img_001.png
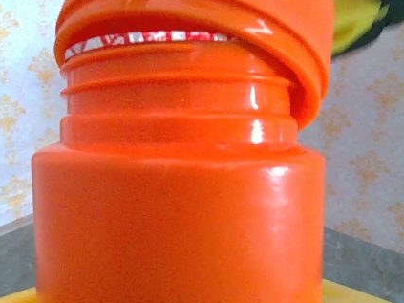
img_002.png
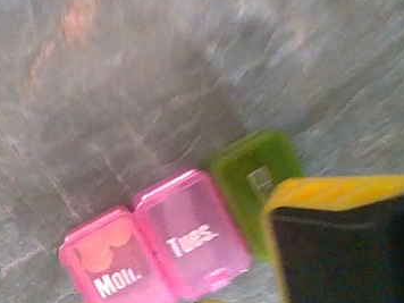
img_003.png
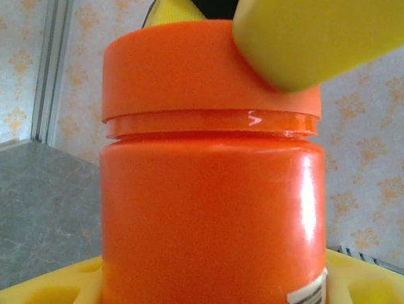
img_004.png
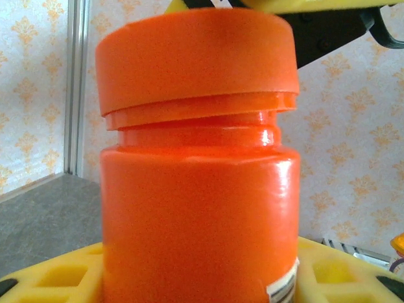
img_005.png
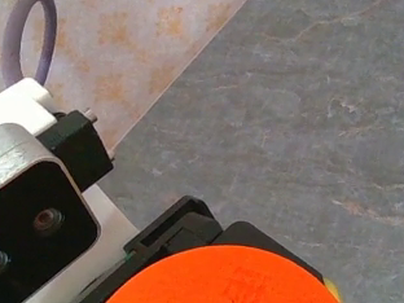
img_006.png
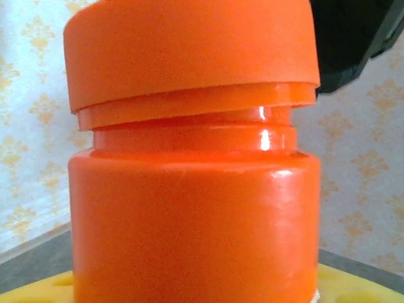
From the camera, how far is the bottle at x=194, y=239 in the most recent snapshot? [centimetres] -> 4.8
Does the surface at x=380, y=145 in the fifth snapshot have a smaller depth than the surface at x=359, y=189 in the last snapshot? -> yes
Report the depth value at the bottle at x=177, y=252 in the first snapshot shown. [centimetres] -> 4.7
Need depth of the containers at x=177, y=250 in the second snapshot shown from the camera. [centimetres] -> 15.2
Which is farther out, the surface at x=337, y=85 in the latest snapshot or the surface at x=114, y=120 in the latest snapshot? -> surface at x=337, y=85 in the latest snapshot
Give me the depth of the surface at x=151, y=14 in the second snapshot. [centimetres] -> 16.5
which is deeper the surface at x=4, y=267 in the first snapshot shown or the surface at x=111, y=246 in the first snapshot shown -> surface at x=4, y=267 in the first snapshot shown
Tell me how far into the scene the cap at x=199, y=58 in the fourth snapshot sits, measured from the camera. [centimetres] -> 4.7
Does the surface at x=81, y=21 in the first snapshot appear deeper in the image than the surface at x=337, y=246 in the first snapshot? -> no
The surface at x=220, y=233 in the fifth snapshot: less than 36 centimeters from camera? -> yes
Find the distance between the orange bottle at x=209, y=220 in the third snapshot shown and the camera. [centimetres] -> 5.3
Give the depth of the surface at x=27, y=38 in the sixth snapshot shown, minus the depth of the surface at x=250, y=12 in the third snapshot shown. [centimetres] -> 45.5
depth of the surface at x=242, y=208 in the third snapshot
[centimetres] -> 5.3
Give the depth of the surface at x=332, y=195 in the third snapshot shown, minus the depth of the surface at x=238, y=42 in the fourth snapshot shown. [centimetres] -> 58.2
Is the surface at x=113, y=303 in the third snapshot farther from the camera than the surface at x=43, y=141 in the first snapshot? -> no
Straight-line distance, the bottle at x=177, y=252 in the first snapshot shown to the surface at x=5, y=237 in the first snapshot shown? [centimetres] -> 54.7
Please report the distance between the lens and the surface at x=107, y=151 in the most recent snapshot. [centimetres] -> 5.6
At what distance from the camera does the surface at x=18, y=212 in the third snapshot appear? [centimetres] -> 46.0
